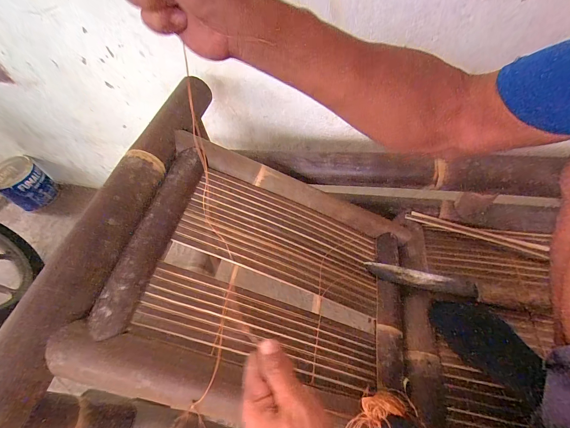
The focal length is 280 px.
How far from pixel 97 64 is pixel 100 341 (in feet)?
2.176

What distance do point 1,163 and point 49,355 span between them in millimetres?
1204

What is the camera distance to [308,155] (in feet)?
1.925

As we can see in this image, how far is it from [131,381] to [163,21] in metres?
0.371

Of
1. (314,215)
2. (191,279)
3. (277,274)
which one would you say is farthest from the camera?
(314,215)

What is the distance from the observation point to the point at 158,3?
207 mm

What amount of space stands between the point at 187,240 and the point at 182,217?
0.039 metres

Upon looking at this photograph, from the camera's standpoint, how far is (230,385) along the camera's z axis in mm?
354

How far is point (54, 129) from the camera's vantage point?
88.3 cm

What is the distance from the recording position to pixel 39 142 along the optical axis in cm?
96.0

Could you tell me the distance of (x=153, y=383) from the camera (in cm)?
32.3

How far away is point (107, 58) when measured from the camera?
0.633 meters

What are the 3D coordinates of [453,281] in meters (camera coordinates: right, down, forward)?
(0.310, 0.125, 0.538)

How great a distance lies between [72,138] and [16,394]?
0.891 metres

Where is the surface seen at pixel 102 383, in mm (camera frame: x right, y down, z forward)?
(-210, 194, 314)

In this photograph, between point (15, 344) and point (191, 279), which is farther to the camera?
point (191, 279)

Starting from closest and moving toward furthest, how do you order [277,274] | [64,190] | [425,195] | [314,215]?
[277,274] → [314,215] → [425,195] → [64,190]

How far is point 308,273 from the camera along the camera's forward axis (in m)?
0.485

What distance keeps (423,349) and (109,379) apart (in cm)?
47.3

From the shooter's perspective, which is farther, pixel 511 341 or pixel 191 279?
pixel 511 341

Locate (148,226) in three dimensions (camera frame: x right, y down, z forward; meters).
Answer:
(-0.200, 0.019, 0.400)

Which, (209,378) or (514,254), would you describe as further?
(514,254)

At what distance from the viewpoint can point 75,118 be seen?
2.684 ft
